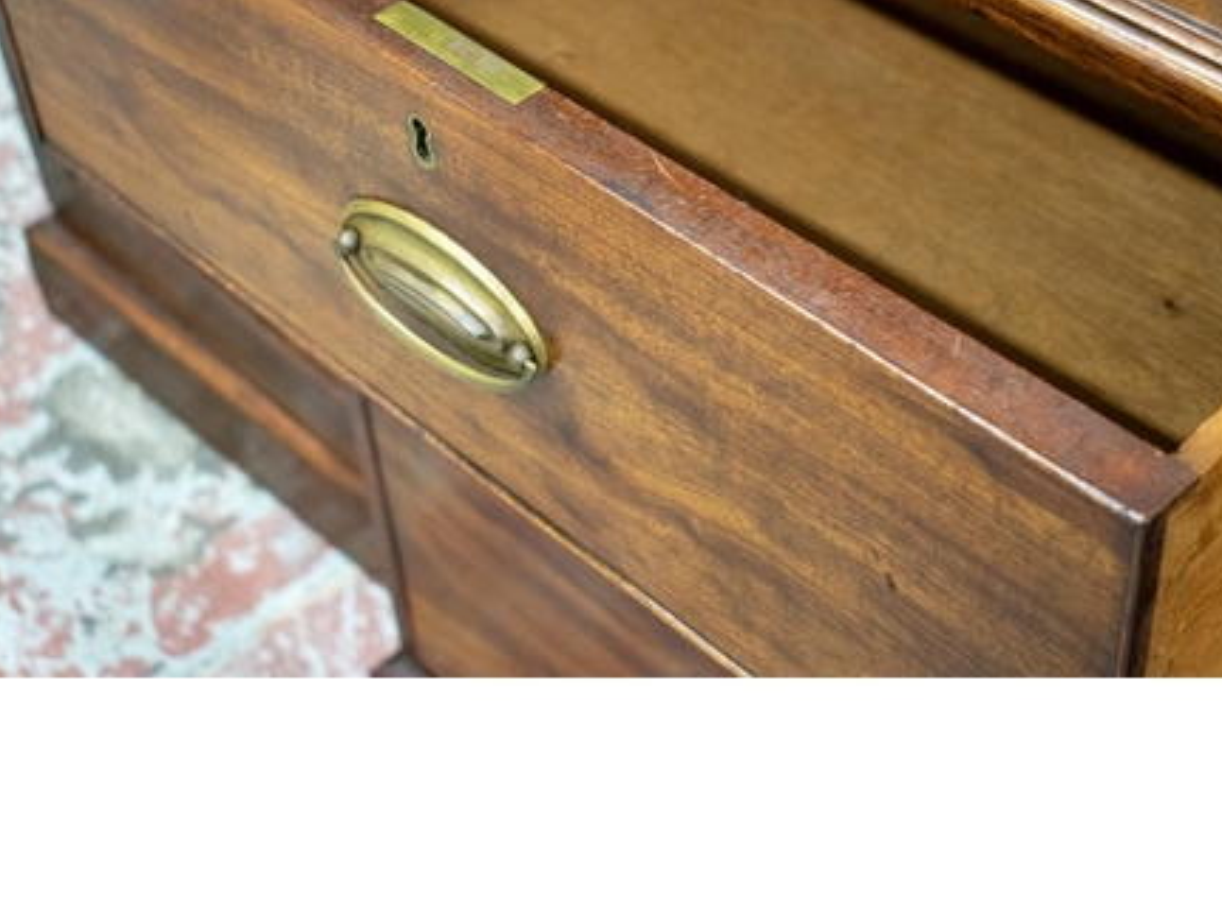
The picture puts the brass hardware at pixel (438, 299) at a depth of 1.3 m.
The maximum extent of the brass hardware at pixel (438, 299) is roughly 0.1 m.
